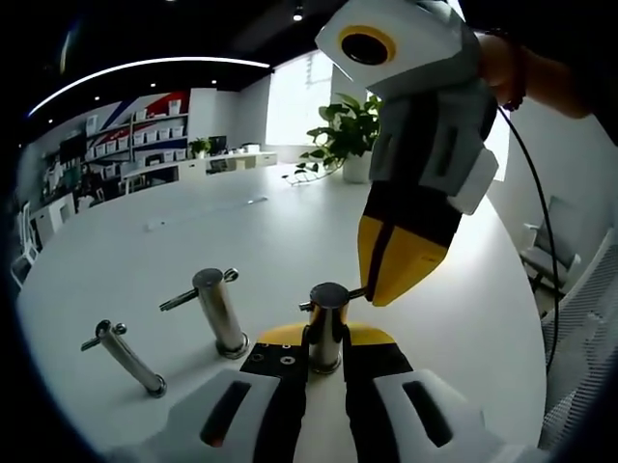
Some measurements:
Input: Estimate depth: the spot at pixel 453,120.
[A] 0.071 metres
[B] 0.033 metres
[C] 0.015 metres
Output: A
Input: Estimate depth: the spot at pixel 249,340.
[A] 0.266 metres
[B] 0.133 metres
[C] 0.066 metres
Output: B
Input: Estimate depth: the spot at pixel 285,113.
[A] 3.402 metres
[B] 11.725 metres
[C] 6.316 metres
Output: A
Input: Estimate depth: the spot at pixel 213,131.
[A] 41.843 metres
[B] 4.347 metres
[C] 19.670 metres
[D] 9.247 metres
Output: B
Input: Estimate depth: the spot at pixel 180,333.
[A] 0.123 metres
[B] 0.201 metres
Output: A
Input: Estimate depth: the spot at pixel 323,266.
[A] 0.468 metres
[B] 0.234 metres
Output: B
